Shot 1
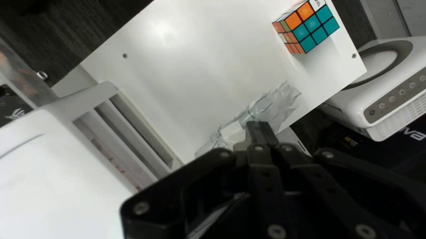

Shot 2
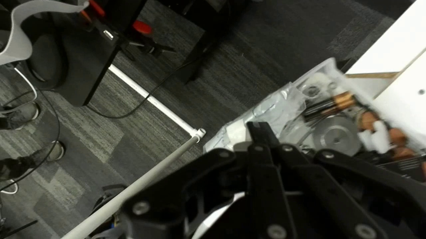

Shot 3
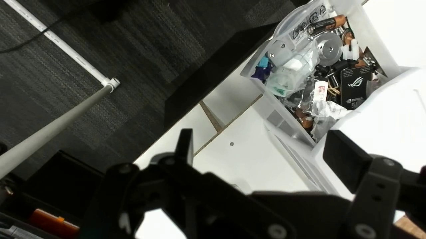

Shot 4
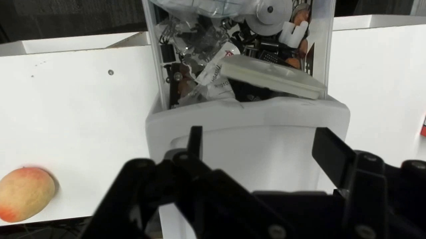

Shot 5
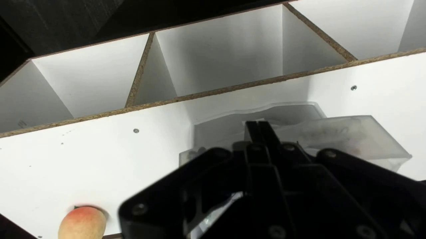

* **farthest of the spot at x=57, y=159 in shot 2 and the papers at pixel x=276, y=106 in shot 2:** the spot at x=57, y=159 in shot 2
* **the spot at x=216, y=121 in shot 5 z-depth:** 33.0cm
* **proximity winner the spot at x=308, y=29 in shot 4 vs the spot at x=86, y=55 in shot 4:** the spot at x=308, y=29 in shot 4
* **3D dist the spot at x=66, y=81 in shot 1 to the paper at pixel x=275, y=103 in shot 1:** 35.2cm
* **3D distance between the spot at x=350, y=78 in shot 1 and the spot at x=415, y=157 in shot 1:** 56.6cm
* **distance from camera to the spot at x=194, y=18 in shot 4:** 20.9cm
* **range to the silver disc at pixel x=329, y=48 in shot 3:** 33.1cm
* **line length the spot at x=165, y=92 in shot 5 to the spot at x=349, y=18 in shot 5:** 46.1cm
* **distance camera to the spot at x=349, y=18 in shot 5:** 57.0cm
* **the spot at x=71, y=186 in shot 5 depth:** 40.5cm
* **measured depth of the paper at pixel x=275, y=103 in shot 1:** 19.1cm
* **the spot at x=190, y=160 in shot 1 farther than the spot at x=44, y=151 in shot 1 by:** 20.1cm
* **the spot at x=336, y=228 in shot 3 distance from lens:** 7.9cm
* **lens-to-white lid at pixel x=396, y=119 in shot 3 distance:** 32.6cm
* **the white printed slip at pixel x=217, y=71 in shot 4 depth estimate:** 22.6cm
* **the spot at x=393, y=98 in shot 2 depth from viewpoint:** 32.4cm
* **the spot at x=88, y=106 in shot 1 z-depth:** 29.5cm
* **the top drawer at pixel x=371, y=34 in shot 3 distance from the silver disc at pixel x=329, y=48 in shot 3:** 5.0cm
